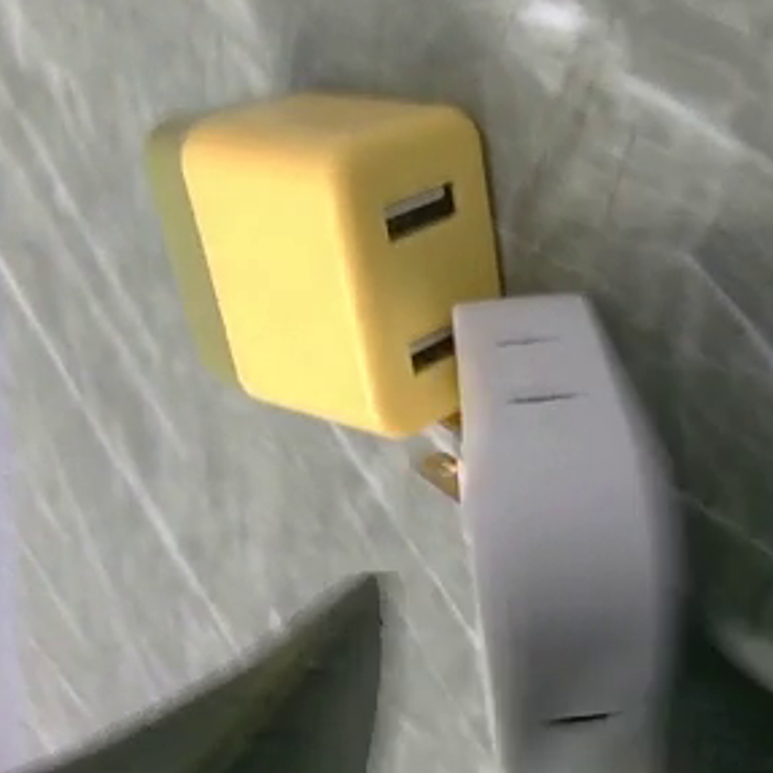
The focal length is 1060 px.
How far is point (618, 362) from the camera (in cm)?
12.7
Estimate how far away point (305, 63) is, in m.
0.157
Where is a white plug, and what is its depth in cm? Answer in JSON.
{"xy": [569, 558], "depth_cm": 10.9}
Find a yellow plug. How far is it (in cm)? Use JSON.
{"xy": [327, 262], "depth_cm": 12.9}
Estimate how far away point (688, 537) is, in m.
0.145
